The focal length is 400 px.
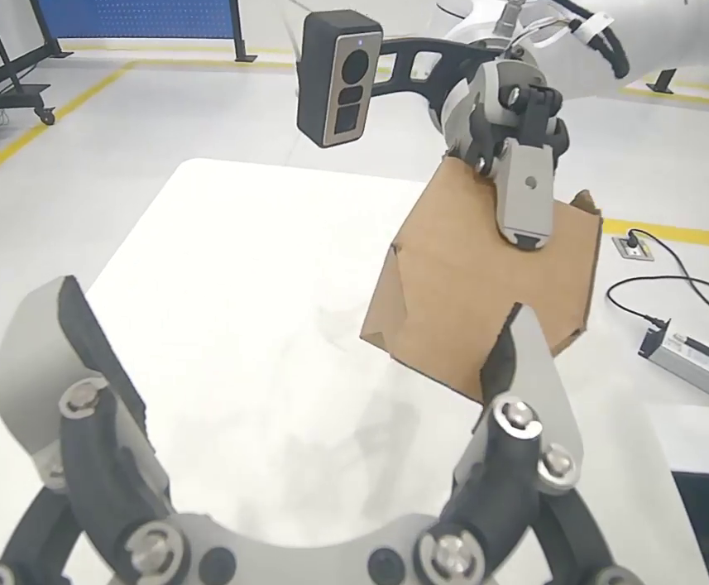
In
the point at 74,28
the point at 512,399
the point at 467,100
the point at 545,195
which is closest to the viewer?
the point at 512,399

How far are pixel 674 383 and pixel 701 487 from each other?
2.176ft

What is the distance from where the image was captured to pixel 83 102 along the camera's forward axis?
7.271ft

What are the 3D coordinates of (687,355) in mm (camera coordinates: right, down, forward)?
(915, 173, 1148)

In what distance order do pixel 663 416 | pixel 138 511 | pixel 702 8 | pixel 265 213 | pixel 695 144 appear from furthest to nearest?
pixel 695 144
pixel 663 416
pixel 265 213
pixel 702 8
pixel 138 511

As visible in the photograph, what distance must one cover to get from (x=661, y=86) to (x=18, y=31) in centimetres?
455.8

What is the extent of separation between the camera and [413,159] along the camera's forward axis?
194.3 cm

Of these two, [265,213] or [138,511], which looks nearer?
[138,511]

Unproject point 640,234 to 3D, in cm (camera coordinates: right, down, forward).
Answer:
(111.5, -22.6, 162.8)

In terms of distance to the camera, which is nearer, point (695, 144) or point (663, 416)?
point (663, 416)

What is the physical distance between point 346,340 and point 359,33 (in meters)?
0.287

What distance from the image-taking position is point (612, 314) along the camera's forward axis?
133.3 centimetres

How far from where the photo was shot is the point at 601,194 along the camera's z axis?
5.986 feet

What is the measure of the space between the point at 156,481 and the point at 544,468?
7.8 centimetres

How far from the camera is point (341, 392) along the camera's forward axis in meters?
0.379

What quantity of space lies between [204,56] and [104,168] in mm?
1659

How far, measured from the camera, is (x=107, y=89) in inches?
93.54

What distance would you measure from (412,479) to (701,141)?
2889 mm

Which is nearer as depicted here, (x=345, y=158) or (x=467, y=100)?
(x=467, y=100)

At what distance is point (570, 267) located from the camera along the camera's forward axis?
0.578ft

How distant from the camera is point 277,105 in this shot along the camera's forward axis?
90.27 inches

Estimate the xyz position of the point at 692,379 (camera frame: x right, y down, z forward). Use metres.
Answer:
(0.937, 0.241, 1.156)

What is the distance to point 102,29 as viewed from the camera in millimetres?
2690
